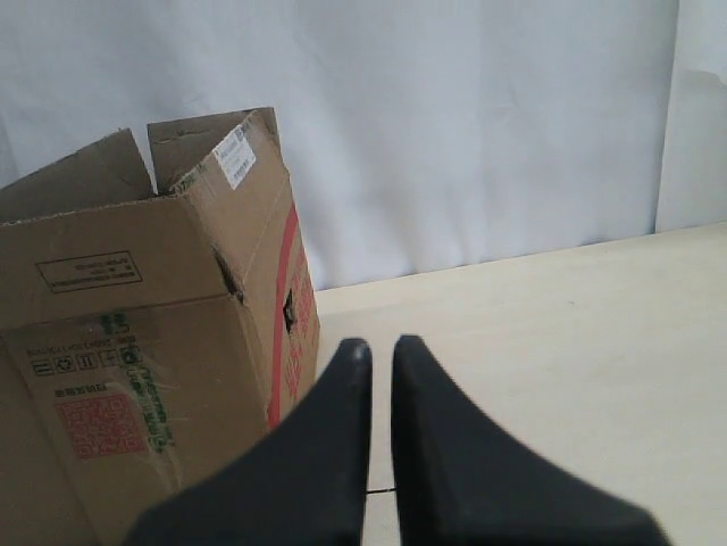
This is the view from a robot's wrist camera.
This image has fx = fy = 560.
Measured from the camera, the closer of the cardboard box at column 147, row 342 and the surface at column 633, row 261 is the cardboard box at column 147, row 342.
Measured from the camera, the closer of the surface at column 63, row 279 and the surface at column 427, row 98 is the surface at column 63, row 279.
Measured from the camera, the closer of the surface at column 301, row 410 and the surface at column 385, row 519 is the surface at column 301, row 410.
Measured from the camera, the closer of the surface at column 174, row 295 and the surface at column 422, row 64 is the surface at column 174, row 295.
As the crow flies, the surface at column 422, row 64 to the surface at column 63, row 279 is 48 cm.
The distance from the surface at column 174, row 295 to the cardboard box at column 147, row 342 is 4 cm.
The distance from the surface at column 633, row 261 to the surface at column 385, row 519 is 48 cm.
